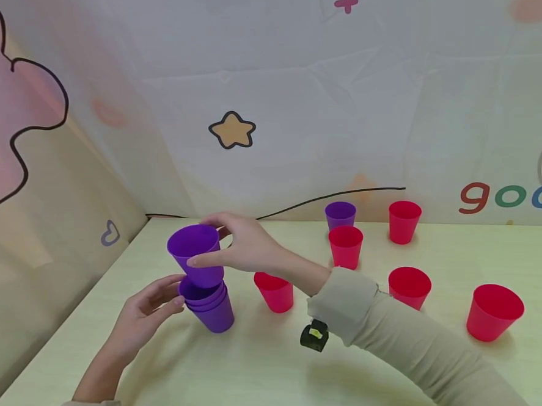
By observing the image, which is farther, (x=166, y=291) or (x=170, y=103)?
(x=170, y=103)

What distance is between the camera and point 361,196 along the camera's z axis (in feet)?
2.126

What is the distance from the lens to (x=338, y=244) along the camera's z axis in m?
0.545

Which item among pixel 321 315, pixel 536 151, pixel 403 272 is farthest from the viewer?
pixel 536 151

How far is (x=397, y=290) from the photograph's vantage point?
43.1 cm

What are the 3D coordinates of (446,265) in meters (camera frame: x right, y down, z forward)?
(0.322, 0.128, 0.542)

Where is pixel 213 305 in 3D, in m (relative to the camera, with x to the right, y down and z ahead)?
(-0.080, 0.161, 0.463)

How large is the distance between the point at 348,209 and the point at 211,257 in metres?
0.324

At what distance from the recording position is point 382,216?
0.649 m

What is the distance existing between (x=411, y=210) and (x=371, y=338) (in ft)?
1.083

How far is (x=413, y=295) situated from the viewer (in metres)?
0.419

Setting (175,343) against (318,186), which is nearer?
(175,343)

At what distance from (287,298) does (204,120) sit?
0.385 m

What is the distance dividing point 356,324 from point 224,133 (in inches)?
17.62

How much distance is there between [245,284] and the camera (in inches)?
23.25

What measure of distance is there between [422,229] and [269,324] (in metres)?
0.377

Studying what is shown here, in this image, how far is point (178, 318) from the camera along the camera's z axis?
552mm

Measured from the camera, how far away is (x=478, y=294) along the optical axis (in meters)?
0.401

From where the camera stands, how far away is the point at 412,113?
525mm

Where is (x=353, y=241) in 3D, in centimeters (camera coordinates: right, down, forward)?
(14.6, 7.5, 54.0)

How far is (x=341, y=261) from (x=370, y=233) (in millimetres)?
126

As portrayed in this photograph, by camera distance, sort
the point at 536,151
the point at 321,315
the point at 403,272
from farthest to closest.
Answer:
1. the point at 536,151
2. the point at 403,272
3. the point at 321,315
